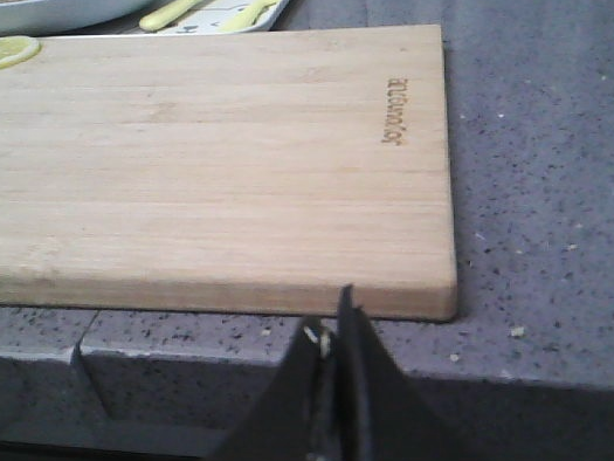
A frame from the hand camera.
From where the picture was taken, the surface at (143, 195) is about 236 mm away.
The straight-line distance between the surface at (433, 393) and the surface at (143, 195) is 136 mm.
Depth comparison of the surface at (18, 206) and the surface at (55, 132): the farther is the surface at (55, 132).
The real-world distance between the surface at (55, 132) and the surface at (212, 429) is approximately 173 mm.
